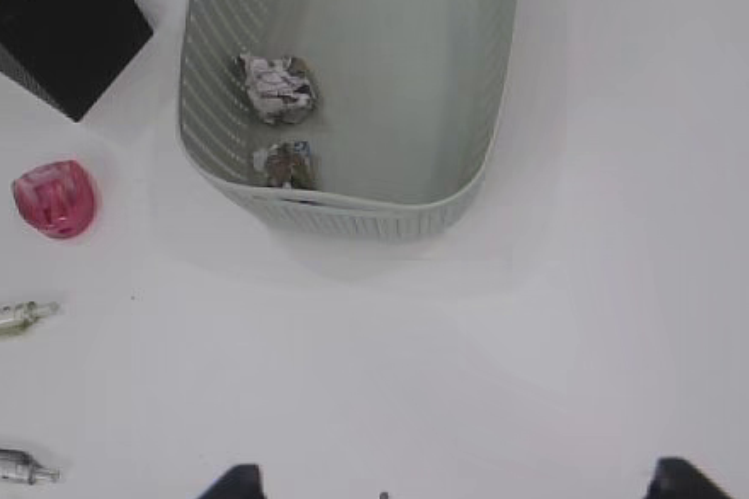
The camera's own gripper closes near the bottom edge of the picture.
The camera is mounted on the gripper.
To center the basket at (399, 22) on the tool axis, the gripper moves 2.4 cm to the left and 2.2 cm up.
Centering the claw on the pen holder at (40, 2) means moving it 19.3 cm to the left and 4.0 cm up.
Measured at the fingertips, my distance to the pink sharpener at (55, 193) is 41.3 cm.
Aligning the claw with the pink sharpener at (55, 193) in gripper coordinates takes 21.0 cm to the left and 5.9 cm down.
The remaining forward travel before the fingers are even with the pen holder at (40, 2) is 33.9 cm.
